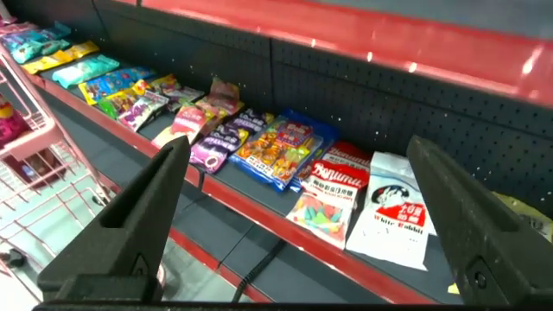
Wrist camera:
From the viewpoint, the surface at (69,58) is farther than the surface at (293,137) by approximately 45.0 centimeters.
The z-distance from the camera to the surface at (501,168) is 58.6 centimeters.
From the lens, the surface at (124,243) is about 7.4 centimeters away.
Checking the surface at (221,263) against the surface at (530,187), the one with less depth is the surface at (530,187).
The surface at (76,198) sits 130.0 centimeters from the camera.
